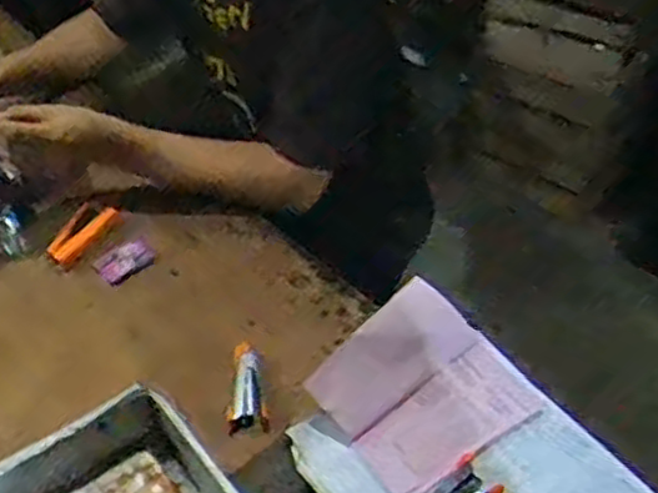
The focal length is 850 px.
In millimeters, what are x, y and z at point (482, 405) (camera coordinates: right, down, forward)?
(138, 144, 782)

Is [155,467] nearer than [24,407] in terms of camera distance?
Yes

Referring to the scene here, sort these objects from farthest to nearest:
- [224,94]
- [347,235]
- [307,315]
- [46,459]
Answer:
[347,235], [224,94], [307,315], [46,459]

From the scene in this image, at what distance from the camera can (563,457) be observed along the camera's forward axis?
2.423 ft

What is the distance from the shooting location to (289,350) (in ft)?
2.954

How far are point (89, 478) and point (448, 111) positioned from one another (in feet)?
2.327

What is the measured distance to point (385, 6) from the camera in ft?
3.345

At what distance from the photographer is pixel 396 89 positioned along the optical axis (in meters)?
1.137

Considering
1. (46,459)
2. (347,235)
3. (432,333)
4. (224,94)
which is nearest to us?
(46,459)

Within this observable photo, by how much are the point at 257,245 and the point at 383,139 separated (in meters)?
0.327

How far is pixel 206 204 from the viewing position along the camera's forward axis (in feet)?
3.382

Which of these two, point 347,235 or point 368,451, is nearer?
point 368,451

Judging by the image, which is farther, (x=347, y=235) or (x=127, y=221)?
(x=347, y=235)

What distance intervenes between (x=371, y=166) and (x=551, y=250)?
1.405ft

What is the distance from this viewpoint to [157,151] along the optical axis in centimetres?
99.5

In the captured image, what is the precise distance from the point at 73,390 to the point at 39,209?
309 millimetres

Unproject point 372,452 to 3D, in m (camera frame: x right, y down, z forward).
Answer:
(0.037, 0.178, 0.735)

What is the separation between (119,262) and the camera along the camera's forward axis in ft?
3.173

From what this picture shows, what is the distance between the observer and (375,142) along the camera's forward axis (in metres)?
1.215

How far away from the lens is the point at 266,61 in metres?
1.146

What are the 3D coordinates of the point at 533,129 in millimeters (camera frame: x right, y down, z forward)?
(349, -201, 1491)

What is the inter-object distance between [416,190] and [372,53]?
29.9 cm

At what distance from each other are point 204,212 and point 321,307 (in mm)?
199
